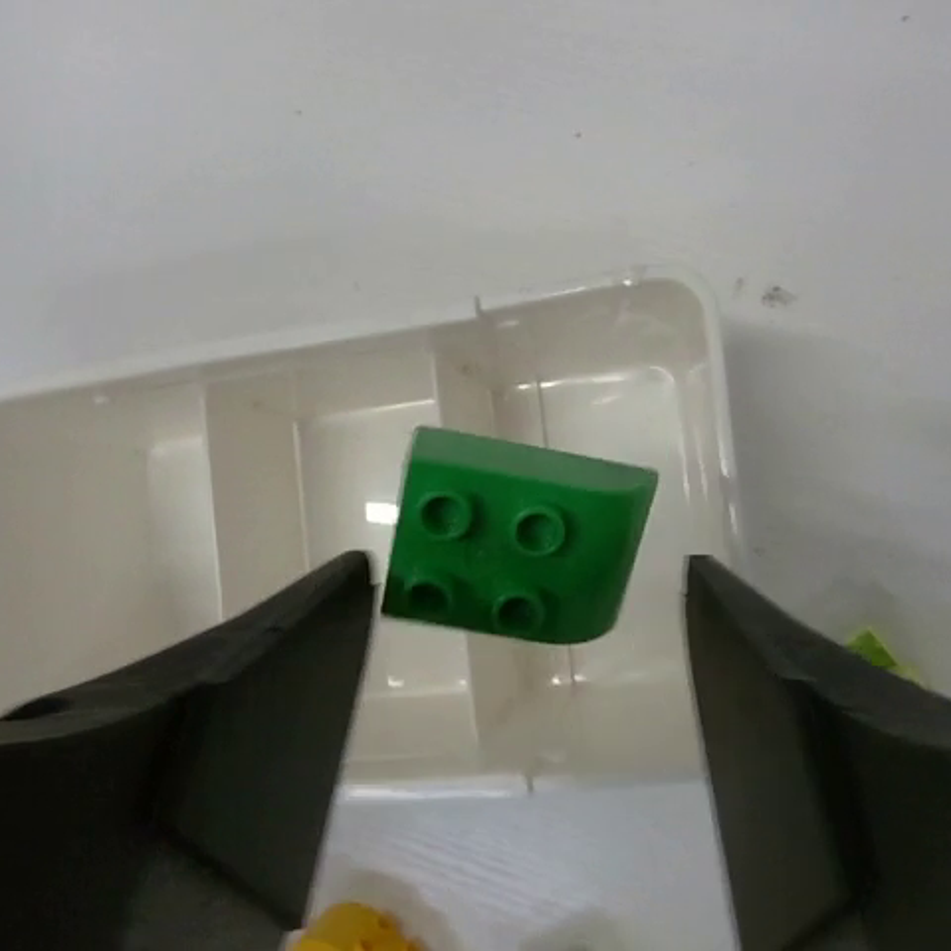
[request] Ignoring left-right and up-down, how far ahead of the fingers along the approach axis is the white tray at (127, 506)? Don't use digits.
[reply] five inches
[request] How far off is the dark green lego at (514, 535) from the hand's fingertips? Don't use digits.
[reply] one inch
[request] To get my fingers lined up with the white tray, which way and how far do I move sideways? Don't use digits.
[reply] seven inches to the left
